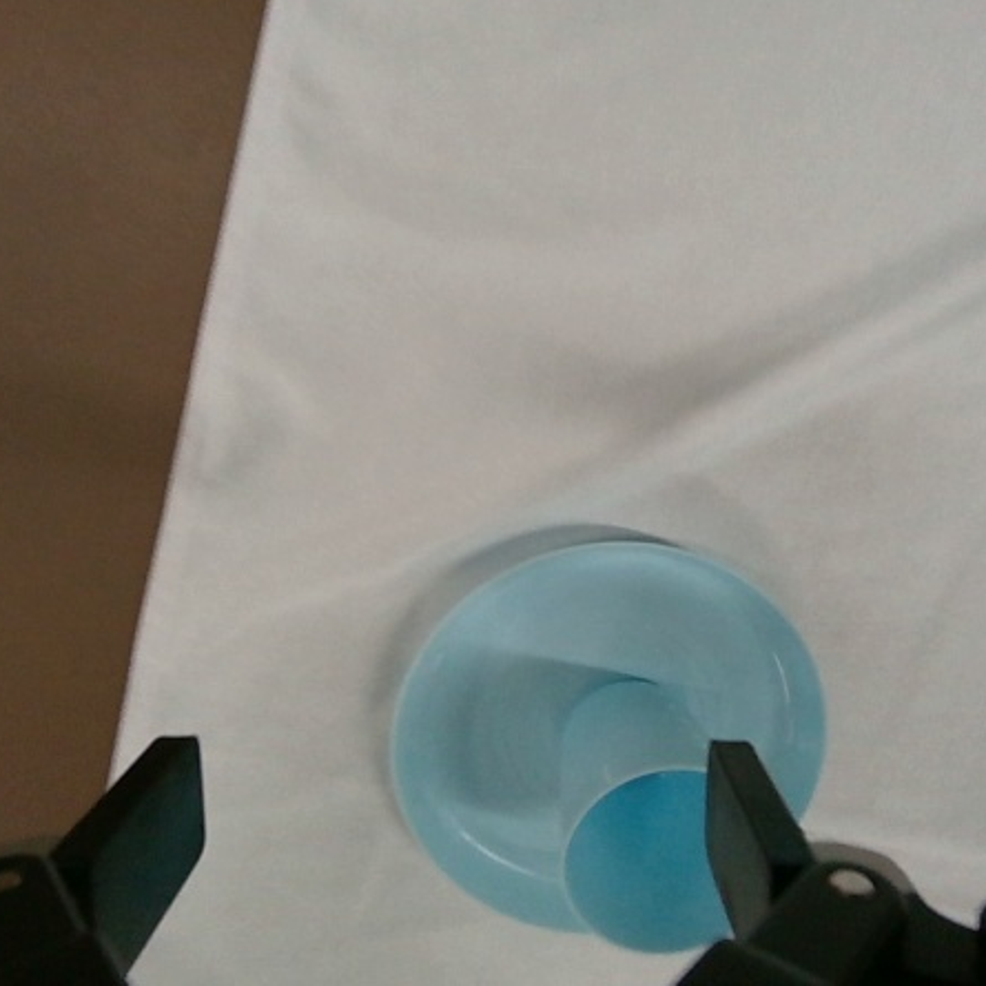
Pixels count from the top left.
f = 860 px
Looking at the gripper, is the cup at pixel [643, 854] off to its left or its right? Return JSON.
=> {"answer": "right"}
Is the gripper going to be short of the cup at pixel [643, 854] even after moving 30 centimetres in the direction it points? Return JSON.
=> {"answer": false}
